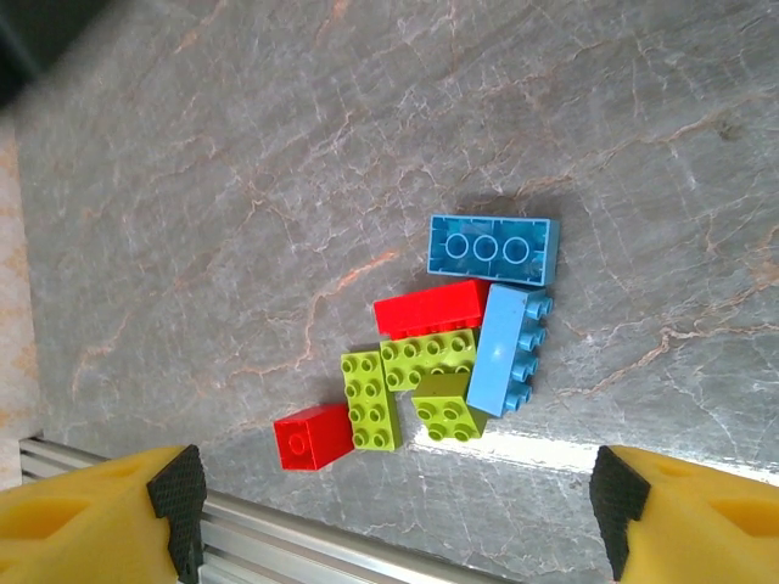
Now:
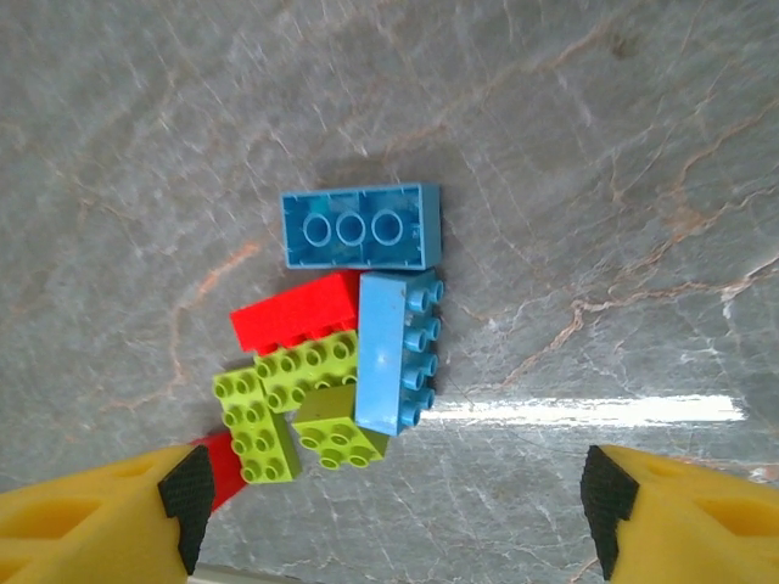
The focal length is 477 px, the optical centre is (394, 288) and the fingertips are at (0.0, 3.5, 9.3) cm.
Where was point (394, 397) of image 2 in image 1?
[504, 385]
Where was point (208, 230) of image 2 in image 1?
[356, 236]
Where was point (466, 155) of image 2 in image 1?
[586, 201]
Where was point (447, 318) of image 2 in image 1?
[551, 329]
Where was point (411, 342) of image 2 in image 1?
[523, 342]
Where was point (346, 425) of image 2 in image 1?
[457, 403]
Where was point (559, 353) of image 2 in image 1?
[645, 370]
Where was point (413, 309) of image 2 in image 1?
[529, 316]
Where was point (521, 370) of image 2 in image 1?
[609, 380]
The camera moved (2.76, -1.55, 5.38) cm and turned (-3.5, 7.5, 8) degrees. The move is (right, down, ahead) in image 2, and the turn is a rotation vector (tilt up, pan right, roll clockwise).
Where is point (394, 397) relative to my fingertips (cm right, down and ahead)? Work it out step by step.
Match in image 1: (504, 385)
Lens distortion: small
Corrected for the turn = (504, 385) rotated by (3.5, -7.5, -8) degrees = (449, 342)
Parallax in x = 449 - 394 = 55 px
Pixels from centre = 449 - 394 = 55 px
Depth = (focal length · move right - pixels from centre · move ahead) / parallax = (477 · 2.76 - 55 · 5.38) / 55 = (1316.52 - 295.9) / 55 = 1020.62 / 55 = 18.6 cm
Right of the camera = (x - centre x) · depth / focal length = (394 - 394) · 18.6 / 477 = 0.0 cm
Down from the camera = (y - centre y) · depth / focal length = (397 - 288) · 18.6 / 477 = 4.3 cm
From the fingertips = (right, down, depth) - fingertips = (0.0, 4.3, 18.6) - (0.0, 3.5, 9.3) = (0.0, 0.8, 9.3) cm
Between the fingers? no
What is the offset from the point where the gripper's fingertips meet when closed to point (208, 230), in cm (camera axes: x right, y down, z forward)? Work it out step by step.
Match in image 1: (356, 236)
Lens distortion: small
Corrected for the turn = (356, 236) rotated by (3.5, -7.5, -8) degrees = (283, 215)
Parallax in x = 283 - 208 = 75 px
Pixels from centre = 283 - 394 = -111 px
Depth = (focal length · move right - pixels from centre · move ahead) / parallax = (477 · 2.76 - (-111) · 5.38) / 75 = (1316.52 - (-597.18)) / 75 = 1913.7 / 75 = 25.5 cm
Right of the camera = (x - centre x) · depth / focal length = (208 - 394) · 25.5 / 477 = -9.9 cm
Down from the camera = (y - centre y) · depth / focal length = (230 - 288) · 25.5 / 477 = -3.1 cm
From the fingertips = (right, down, depth) - fingertips = (-9.9, -3.1, 25.5) - (0.0, 3.5, 9.3) = (-9.9, -6.6, 16.2) cm
Between the fingers? no
